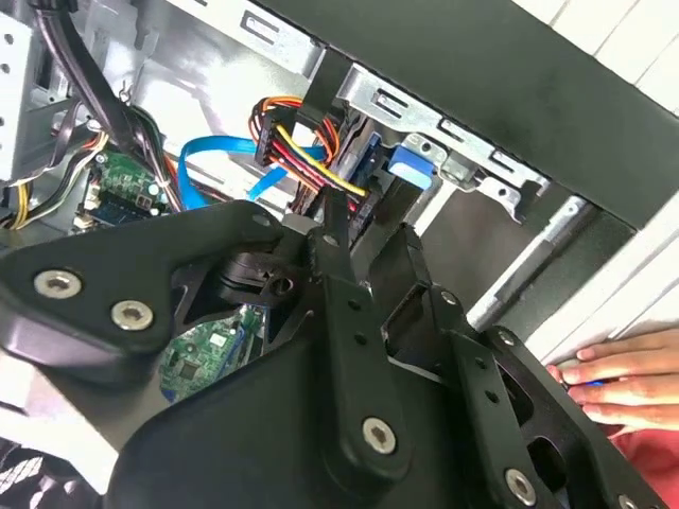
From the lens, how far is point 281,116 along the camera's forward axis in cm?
16.4

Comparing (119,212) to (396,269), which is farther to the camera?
(119,212)

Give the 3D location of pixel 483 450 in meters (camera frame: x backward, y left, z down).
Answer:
(-0.069, -0.024, 0.033)

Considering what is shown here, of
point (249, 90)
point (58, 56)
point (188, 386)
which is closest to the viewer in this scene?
point (58, 56)

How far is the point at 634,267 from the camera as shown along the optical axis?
36.5cm

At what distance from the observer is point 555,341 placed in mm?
410

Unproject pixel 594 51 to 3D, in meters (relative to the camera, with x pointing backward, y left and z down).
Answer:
(-0.287, -0.178, -0.139)

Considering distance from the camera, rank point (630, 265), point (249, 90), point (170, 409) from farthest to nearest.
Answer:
1. point (630, 265)
2. point (249, 90)
3. point (170, 409)

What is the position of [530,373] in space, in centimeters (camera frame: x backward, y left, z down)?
(-10.3, -4.8, 3.0)

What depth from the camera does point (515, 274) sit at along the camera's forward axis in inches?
6.78

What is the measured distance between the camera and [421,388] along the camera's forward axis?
0.086m

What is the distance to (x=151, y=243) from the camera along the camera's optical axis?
0.268 feet

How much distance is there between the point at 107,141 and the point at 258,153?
0.196 m

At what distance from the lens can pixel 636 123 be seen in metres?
0.135

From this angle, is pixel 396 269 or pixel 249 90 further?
pixel 249 90

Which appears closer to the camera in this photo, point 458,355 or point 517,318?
point 458,355

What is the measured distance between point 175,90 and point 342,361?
289 millimetres

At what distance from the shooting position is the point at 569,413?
9.2 cm

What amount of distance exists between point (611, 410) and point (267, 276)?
392 millimetres

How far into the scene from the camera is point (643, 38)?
0.282 m
